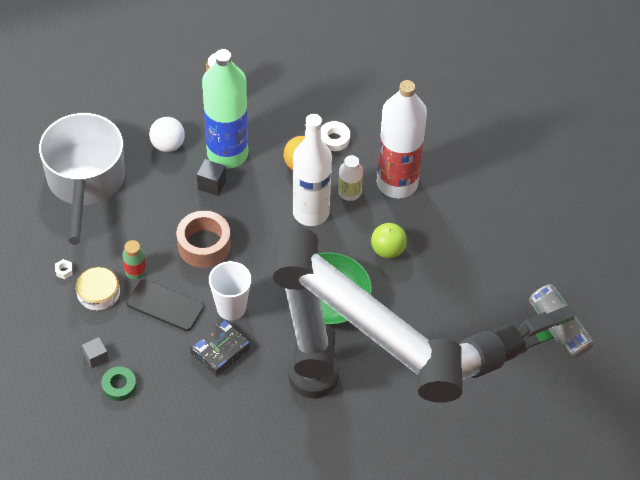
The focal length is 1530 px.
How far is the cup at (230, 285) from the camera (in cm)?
308.6
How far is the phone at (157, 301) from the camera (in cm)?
319.3
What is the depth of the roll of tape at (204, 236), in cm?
316.9
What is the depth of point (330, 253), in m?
3.063
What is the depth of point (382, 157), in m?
3.124
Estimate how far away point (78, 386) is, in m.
2.938
